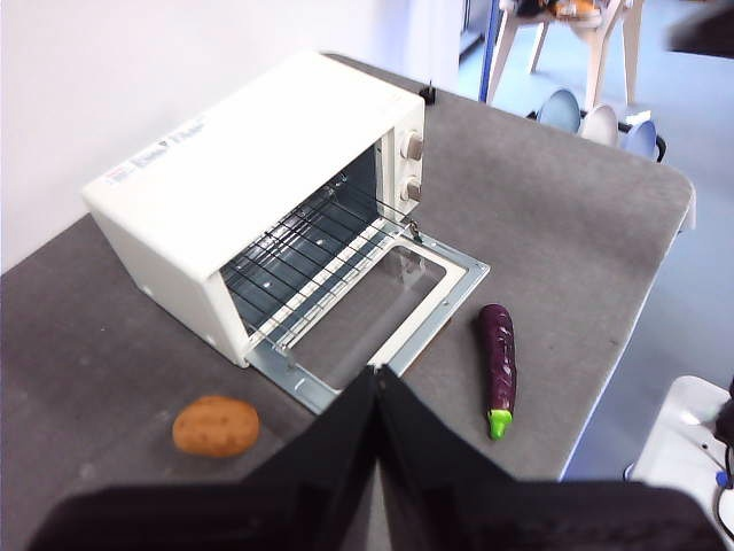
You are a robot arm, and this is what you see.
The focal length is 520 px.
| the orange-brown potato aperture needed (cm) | 6 |
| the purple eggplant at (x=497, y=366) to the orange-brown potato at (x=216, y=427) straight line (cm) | 32 |
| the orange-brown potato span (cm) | 9 |
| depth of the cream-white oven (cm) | 55 |
